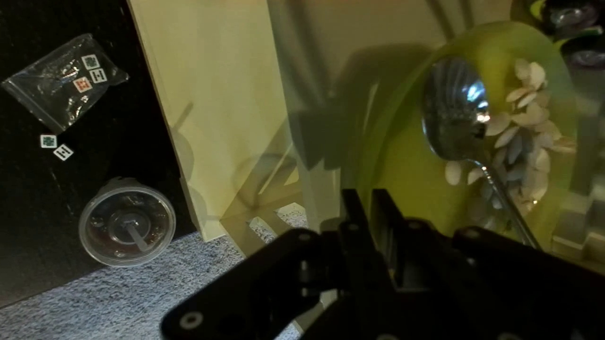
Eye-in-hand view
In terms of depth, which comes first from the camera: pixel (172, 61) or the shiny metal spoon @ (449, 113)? shiny metal spoon @ (449, 113)
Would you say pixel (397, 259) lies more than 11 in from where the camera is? No.
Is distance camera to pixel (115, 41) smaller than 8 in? No.
